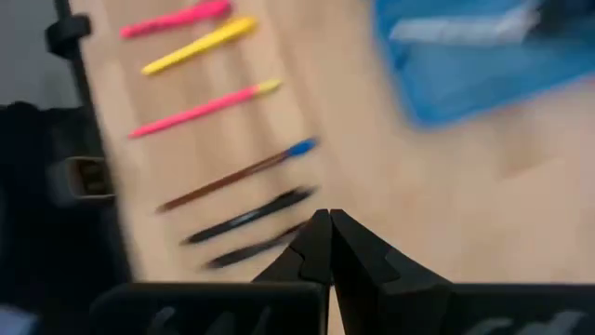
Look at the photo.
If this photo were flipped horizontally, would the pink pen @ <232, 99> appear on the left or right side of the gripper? right
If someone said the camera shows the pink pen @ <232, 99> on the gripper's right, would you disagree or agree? disagree
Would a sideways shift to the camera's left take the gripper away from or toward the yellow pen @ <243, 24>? toward
